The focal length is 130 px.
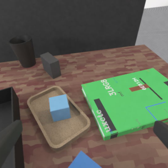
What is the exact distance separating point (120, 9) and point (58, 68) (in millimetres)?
355

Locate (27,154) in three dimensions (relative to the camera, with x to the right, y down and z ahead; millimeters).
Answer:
(-104, 131, 230)

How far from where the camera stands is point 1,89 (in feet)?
0.977

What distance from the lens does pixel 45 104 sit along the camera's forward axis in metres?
0.316

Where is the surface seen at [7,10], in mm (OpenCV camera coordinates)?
(-275, -266, 444)

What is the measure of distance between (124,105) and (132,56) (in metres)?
0.251

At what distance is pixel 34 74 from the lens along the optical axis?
16.39 inches

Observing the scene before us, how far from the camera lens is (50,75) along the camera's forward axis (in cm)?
39.7

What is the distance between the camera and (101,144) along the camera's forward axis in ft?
0.803

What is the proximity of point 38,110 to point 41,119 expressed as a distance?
2.8 cm

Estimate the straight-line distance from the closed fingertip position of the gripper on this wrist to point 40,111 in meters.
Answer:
0.223

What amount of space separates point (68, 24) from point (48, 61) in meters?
0.232

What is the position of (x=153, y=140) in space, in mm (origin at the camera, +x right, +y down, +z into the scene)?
(129, 104, 252)

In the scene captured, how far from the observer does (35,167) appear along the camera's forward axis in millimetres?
215

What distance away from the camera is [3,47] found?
20.69 inches

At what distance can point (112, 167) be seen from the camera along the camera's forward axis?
21.8 centimetres

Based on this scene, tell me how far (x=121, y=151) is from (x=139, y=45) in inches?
17.20

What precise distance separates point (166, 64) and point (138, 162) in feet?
1.096

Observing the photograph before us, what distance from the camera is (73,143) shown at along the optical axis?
0.810ft
